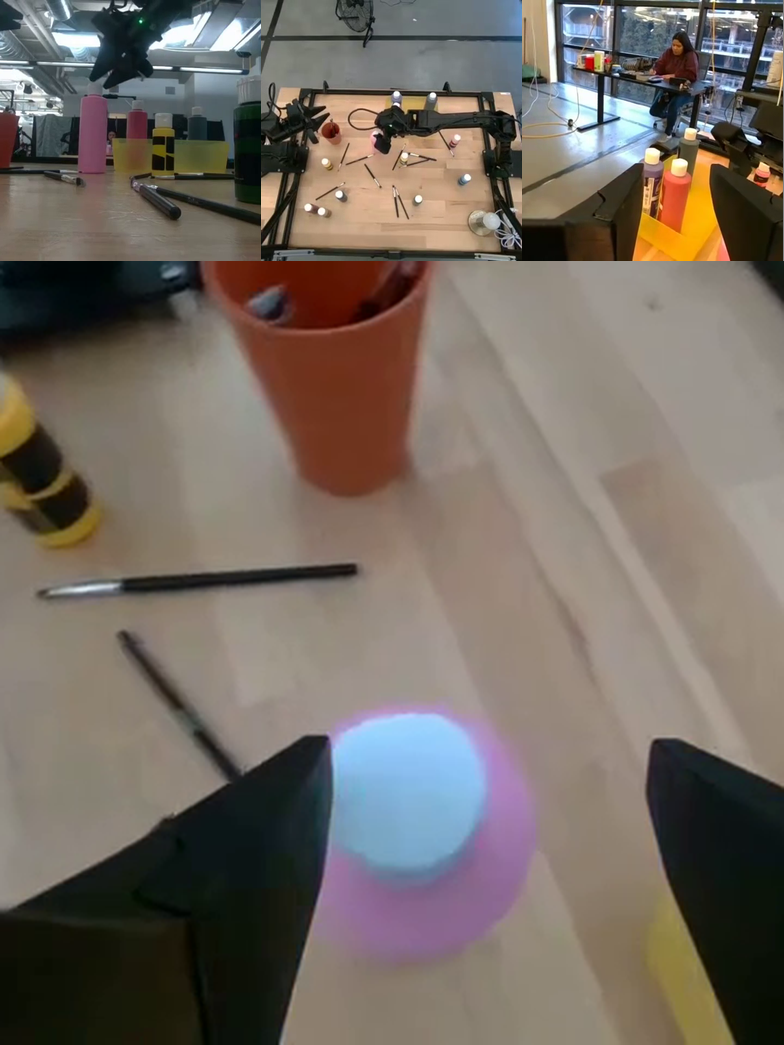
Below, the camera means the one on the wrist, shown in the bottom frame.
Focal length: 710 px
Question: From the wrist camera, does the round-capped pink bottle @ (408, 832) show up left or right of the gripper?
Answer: Left

